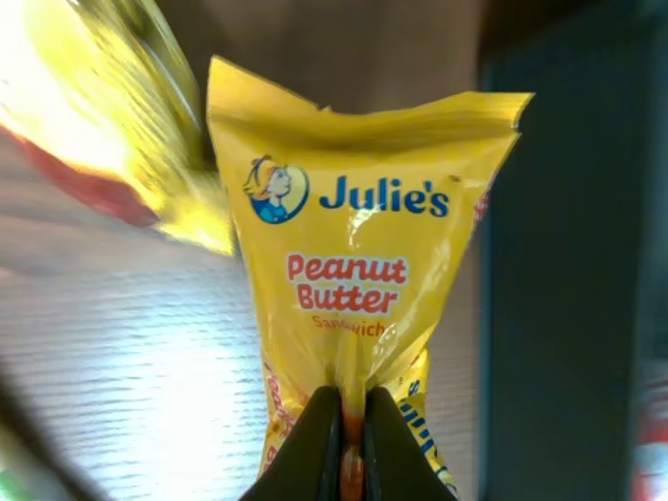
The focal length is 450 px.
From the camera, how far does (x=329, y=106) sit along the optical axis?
0.529 feet

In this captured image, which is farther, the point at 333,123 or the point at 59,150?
the point at 59,150

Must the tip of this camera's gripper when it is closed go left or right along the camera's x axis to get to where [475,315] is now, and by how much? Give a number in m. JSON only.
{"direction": "right", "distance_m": 0.056}

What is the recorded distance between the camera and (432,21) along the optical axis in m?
0.162

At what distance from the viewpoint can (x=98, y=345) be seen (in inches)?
6.47

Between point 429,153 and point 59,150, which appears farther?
point 59,150

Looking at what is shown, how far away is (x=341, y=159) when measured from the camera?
8.9cm

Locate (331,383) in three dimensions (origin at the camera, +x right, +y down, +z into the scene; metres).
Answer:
(0.000, 0.025, 0.085)

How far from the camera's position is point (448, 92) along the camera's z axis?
0.167 meters

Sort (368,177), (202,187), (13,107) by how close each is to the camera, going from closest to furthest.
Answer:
(368,177) → (13,107) → (202,187)

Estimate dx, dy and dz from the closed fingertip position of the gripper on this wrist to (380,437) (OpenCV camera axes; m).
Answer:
(0.005, -0.005, -0.025)

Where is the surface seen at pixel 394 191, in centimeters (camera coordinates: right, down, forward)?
(1.2, -1.1, 8.6)

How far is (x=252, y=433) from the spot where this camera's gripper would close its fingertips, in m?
0.098

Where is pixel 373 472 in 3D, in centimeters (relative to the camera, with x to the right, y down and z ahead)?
(0.6, 3.1, 6.3)

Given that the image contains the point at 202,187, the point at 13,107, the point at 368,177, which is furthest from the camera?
the point at 202,187

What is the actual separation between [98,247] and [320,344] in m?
0.109

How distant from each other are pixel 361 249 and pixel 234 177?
3.1cm

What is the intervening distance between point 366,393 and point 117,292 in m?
0.112

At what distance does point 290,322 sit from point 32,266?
0.117m

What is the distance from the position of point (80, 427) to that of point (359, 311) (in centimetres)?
14.0

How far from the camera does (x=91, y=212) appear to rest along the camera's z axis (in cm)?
15.7

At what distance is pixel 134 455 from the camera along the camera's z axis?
0.173 m

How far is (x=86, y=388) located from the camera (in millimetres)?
166

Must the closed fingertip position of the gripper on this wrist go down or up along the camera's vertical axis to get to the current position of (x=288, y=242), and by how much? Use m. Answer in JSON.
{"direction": "up", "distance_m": 0.035}

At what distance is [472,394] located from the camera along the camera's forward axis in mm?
189

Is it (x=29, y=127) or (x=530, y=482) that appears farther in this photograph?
(x=530, y=482)

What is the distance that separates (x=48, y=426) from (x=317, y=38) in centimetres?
17.0
